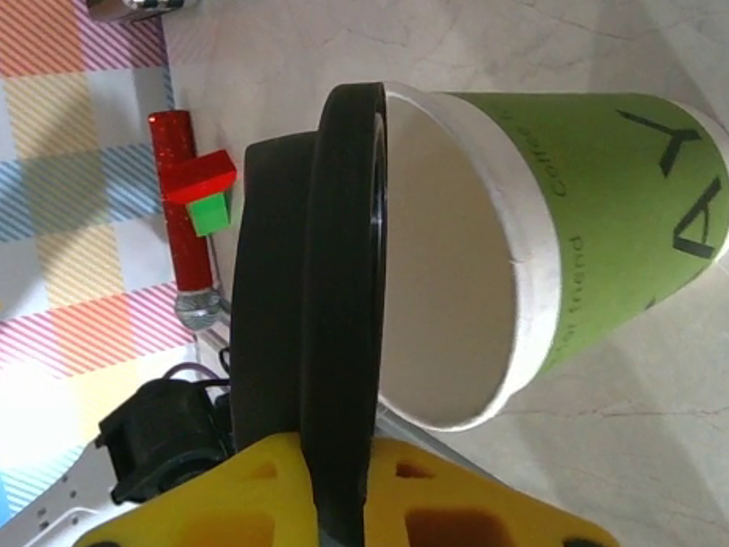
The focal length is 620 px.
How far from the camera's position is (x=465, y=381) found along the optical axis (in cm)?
14.2

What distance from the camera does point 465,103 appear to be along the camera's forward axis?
134 millimetres

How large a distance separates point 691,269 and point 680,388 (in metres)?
0.07

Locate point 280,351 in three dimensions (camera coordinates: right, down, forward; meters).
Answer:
(-0.012, 0.011, 0.090)

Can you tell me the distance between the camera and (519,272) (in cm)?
12.0

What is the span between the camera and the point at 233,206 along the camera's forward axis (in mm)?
567

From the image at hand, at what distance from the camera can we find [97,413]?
0.75m

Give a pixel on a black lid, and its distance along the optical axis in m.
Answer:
[336,318], 0.080 m

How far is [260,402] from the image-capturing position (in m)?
0.09

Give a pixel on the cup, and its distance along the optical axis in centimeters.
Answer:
[592, 236], 13.2 centimeters

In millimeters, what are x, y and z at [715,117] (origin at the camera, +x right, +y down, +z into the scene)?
(106, -47, 190)

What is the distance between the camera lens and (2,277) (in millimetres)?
664

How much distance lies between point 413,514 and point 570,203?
8.1cm

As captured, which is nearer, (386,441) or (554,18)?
(386,441)

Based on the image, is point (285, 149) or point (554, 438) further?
point (554, 438)

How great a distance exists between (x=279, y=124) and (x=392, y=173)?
33.0cm

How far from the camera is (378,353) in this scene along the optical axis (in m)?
0.09

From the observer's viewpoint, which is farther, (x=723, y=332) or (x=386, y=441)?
(x=723, y=332)

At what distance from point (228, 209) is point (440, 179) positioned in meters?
0.47
